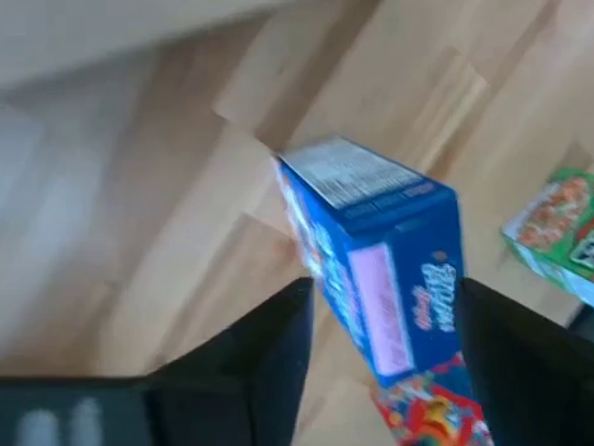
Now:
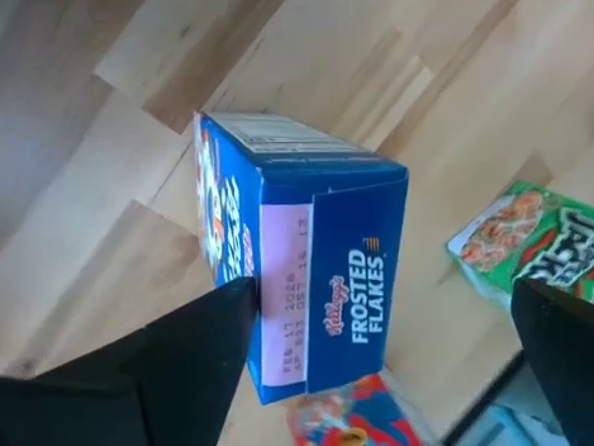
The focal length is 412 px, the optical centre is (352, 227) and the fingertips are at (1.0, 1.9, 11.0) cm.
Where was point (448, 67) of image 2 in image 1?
[499, 74]
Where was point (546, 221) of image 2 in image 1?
out of view
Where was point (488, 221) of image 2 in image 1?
[539, 206]
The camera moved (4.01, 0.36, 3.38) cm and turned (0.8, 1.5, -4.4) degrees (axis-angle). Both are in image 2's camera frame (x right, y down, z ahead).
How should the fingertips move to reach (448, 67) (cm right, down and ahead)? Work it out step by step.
In image 1: (499, 74)
Lens distortion: small
Corrected for the turn = (499, 74) rotated by (-0.8, -1.5, 4.4) degrees = (497, 93)
Shift in x = 497 - 448 = 49 px
Pixels from centre = 497 - 352 = 145 px
Depth = (focal length · move right - pixels from centre · move ahead) / shift = (412 · 4.01 - 145 · 3.38) / 49 = (1652.12 - 490.1) / 49 = 1162.02 / 49 = 23.7 cm
Right of the camera = (x - centre x) · depth / focal length = (448 - 352) · 23.7 / 412 = 5.5 cm
Down from the camera = (y - centre y) · depth / focal length = (67 - 227) · 23.7 / 412 = -9.2 cm
From the fingertips = (right, down, depth) - fingertips = (5.5, -9.2, 23.7) - (1.0, 1.9, 11.0) = (4.5, -11.1, 12.7) cm
If I closed now, would that point be between the fingertips? no
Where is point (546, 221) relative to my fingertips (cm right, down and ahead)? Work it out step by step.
In image 1: out of view, so can't triangulate
Depth by eye ≈ 24.6 cm
Right of the camera = (x - centre x) · depth / focal length = (546 - 352) · 24.6 / 412 = 11.6 cm
Down from the camera = (y - centre y) · depth / focal length = (221 - 227) · 24.6 / 412 = -0.4 cm
From the fingertips = (right, down, depth) - fingertips = (11.6, -0.4, 24.6) - (1.0, 1.9, 11.0) = (10.6, -2.3, 13.6) cm
If I closed now, would that point be between the fingertips? no
